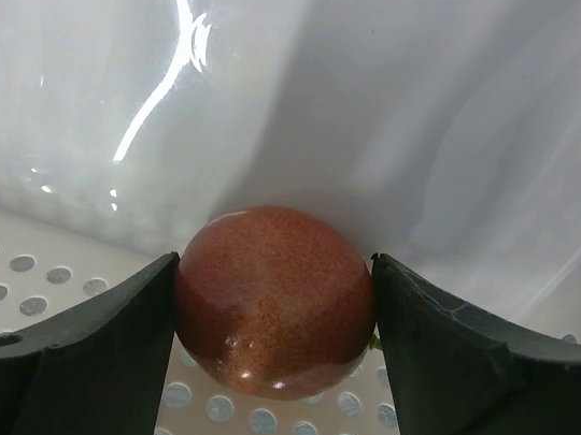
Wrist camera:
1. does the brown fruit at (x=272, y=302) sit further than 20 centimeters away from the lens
No.
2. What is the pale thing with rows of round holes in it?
It looks like part of a perforated basket or tray.
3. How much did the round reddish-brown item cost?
Can't tell from the photo.
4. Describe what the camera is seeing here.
Two dark gripper fingers are on either side of a shiny, rounded reddish-brown object that looks like a fruit or vegetable. Around it are a smooth, glossy grey-white surface and a pale surface dotted with round holes.
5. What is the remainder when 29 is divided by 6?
The remainder is 5, since 6 times 4 is 24.
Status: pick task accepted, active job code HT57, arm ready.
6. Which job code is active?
HT57
